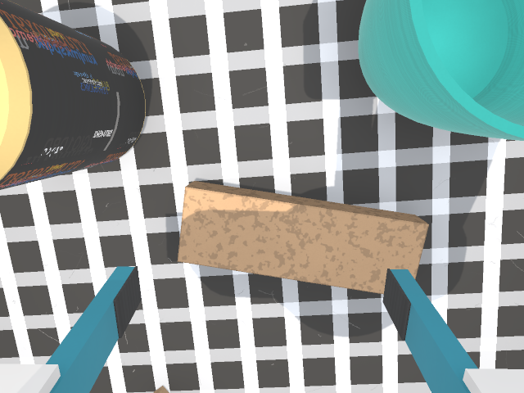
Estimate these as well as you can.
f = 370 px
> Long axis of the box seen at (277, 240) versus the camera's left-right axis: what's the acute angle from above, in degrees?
8
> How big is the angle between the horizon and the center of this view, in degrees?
78
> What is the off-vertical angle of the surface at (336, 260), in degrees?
90
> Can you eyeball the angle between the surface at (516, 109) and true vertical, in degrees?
5
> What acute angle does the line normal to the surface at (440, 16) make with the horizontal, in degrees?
90
